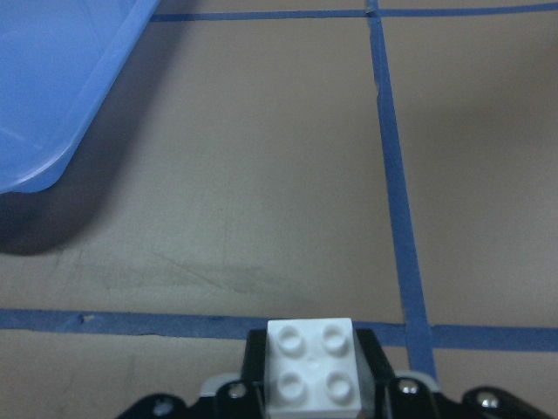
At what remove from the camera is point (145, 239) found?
205 mm

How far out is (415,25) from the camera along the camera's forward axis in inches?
11.72

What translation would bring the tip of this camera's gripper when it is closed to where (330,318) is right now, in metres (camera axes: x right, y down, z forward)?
(0.010, -0.010, 0.016)

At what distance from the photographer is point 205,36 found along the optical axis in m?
0.30

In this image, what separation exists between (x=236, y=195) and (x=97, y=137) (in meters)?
0.10

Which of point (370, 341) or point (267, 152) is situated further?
point (267, 152)

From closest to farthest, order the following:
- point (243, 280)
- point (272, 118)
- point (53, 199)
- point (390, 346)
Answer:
point (390, 346)
point (243, 280)
point (53, 199)
point (272, 118)

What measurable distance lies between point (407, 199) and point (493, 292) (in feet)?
0.20

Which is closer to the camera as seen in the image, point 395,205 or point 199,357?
point 199,357

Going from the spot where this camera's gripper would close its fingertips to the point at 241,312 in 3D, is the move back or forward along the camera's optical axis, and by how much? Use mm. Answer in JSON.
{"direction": "forward", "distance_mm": 20}

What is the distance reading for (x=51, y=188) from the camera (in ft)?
0.74

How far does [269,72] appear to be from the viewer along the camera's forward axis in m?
0.28

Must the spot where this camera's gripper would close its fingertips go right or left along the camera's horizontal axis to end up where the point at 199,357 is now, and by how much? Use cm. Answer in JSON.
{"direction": "left", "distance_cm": 4.6}

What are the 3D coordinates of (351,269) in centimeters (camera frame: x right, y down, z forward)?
(3.3, 2.8, 18.9)

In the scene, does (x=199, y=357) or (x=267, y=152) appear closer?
(x=199, y=357)

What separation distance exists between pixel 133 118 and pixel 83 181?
53 mm

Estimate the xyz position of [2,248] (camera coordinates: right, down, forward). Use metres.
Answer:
(-0.142, 0.020, 0.205)

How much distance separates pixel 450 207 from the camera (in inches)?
8.09

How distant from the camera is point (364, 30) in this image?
11.72 inches

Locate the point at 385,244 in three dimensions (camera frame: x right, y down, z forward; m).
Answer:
(0.050, 0.017, 0.195)

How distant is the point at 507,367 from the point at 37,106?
0.998 ft

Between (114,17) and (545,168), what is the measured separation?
0.33 metres

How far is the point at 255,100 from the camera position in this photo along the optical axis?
10.23 inches

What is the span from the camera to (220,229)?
0.675 feet

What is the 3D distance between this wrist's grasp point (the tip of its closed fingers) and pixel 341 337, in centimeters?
2.3

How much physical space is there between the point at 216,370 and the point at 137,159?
0.13 metres

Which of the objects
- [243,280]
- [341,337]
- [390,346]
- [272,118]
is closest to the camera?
[341,337]
